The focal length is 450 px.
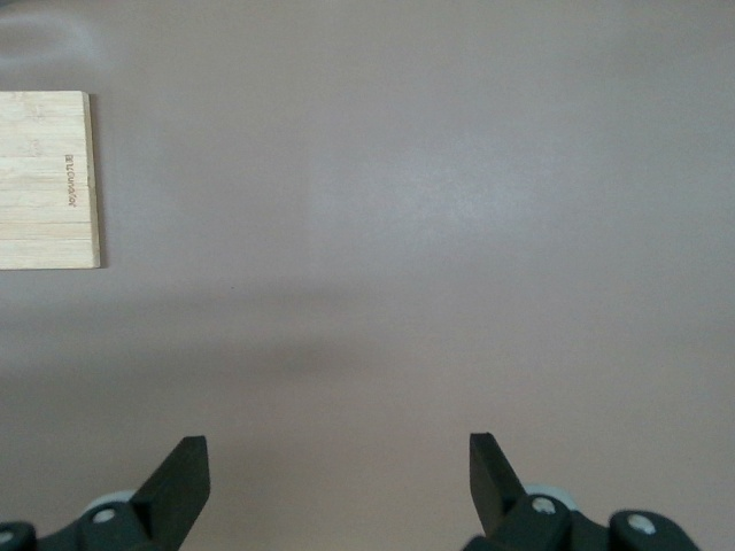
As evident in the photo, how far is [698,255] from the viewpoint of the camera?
614 millimetres

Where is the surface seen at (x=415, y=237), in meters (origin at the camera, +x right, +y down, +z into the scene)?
(0.062, -0.056, 0.616)

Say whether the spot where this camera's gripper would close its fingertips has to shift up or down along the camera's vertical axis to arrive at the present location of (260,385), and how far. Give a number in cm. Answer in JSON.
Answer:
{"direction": "down", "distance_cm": 9.5}

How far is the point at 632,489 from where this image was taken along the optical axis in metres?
0.649

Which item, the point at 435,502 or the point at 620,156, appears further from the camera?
the point at 435,502

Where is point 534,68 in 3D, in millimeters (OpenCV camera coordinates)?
(221, -281, 591)

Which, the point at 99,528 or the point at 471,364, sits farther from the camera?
the point at 471,364

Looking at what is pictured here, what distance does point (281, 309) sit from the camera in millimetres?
627

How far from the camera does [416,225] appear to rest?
2.015ft

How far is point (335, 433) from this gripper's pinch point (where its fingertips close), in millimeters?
511

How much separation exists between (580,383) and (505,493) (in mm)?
592

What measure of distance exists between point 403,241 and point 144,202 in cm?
36.4

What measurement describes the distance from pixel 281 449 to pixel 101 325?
315mm

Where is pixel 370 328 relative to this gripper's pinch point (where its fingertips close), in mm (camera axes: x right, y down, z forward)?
(11, 13, 465)

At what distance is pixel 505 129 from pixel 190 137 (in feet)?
1.412

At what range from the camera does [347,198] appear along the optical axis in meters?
0.611

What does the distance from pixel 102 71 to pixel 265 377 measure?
0.475 metres

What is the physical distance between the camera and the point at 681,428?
0.639 meters

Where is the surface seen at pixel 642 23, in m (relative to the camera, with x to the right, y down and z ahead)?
(0.362, -0.337, 0.584)

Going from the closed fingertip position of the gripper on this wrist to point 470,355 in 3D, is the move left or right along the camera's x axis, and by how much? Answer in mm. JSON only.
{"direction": "right", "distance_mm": 153}

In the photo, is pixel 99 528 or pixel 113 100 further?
pixel 113 100

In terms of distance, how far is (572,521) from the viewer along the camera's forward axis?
101 mm

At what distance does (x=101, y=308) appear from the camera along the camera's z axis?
62.9cm

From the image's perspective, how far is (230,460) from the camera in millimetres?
650

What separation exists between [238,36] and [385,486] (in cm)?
66.5
